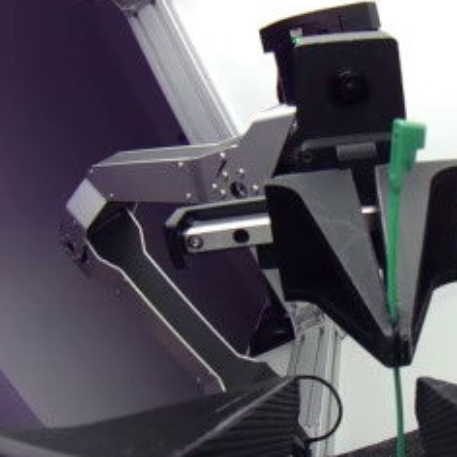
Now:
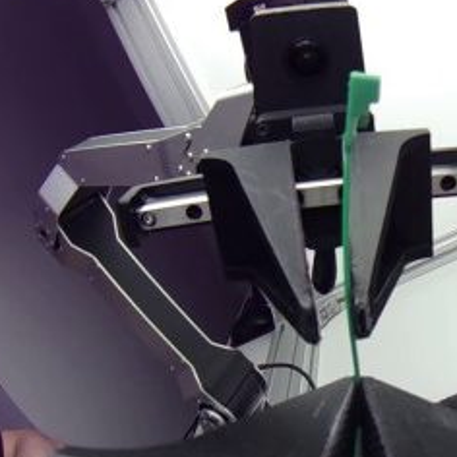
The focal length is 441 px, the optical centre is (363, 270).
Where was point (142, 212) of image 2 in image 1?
[189, 235]
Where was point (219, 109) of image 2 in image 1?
[255, 130]
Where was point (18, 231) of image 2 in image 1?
[35, 237]
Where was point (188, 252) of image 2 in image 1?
[209, 264]
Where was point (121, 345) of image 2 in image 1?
[136, 352]
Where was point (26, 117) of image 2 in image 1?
[43, 123]
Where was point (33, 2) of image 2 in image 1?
[50, 9]
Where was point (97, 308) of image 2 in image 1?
[114, 315]
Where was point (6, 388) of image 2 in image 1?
[22, 392]
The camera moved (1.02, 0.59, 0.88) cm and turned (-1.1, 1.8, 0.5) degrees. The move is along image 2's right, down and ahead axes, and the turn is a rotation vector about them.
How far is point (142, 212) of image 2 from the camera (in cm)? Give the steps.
Match in image 1: (189, 235)
Lens distortion: too large to triangulate
Depth ≈ 15.7 cm
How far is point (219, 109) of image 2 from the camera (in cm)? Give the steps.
Match in image 1: (255, 130)
Lens distortion: too large to triangulate
Depth ≈ 25.0 cm
